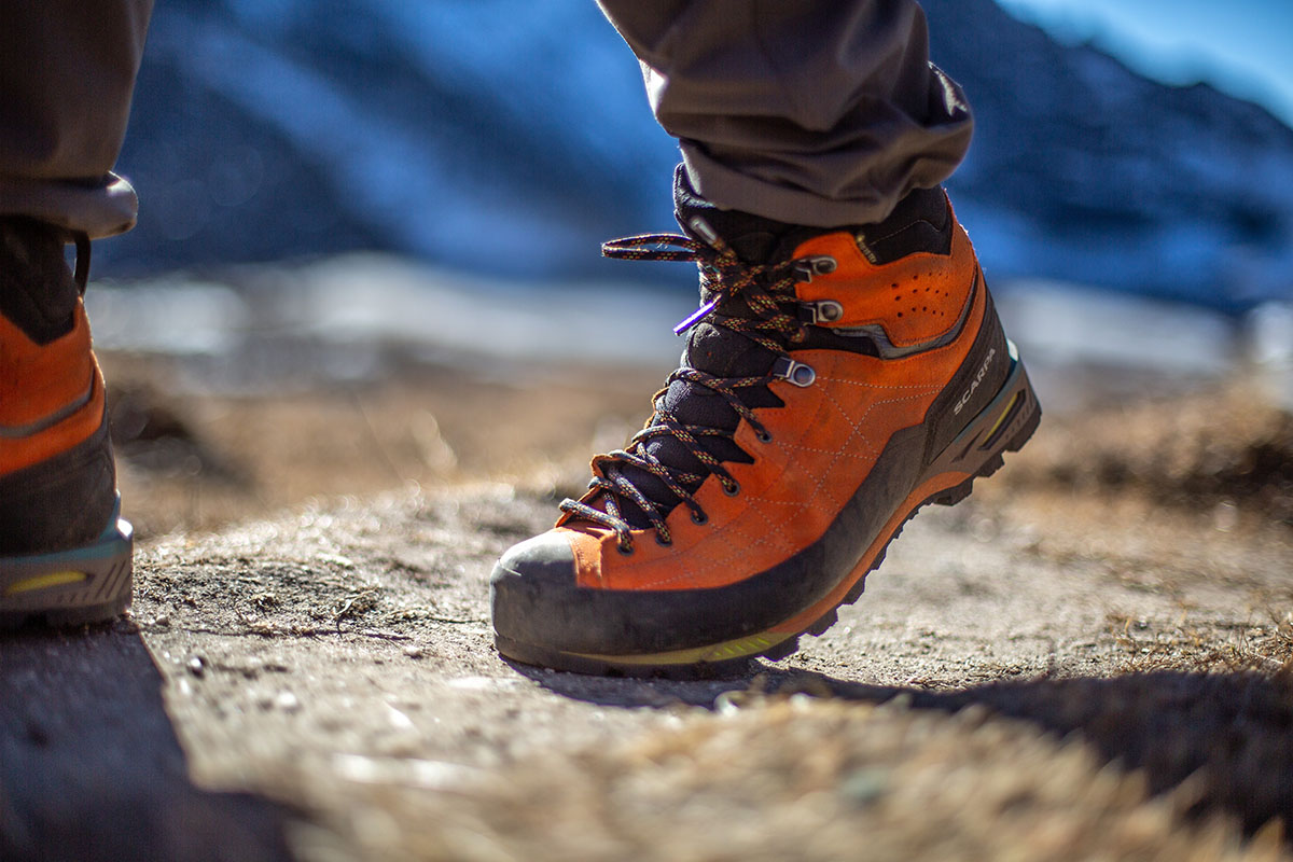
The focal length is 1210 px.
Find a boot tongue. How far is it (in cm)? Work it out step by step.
Pixel: (712, 358)
Opposite edges: (648, 526), (746, 213)
Span in pixels = sqrt((746 - 648)^2 + (526 - 213)^2) = 328 px
Real span: about 15.6 cm
Distance = focal length * real span / span in pixels = 1210 * 15.6 / 328 = 57.5 cm
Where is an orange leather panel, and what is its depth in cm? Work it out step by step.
Pixel: (782, 472)
Opposite edges: (581, 584), (981, 321)
Span in pixels = sqrt((981 - 581)^2 + (584 - 321)^2) = 479 px
Real span: about 22.4 cm
Distance = focal length * real span / span in pixels = 1210 * 22.4 / 479 = 56.6 cm
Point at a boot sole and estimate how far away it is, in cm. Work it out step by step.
Pixel: (823, 615)
Opposite edges: (525, 662), (1037, 421)
Span in pixels = sqrt((1037 - 525)^2 + (662 - 421)^2) = 566 px
Real span: about 28.2 cm
Distance = focal length * real span / span in pixels = 1210 * 28.2 / 566 = 60.3 cm
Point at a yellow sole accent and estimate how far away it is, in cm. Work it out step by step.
Pixel: (696, 653)
Opposite edges: (569, 653), (789, 635)
Span in pixels = sqrt((789 - 569)^2 + (653 - 635)^2) = 221 px
Real span: about 9.8 cm
Distance = focal length * real span / span in pixels = 1210 * 9.8 / 221 = 53.7 cm
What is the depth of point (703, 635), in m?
0.529
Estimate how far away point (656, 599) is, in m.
0.525
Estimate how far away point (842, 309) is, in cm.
57.0
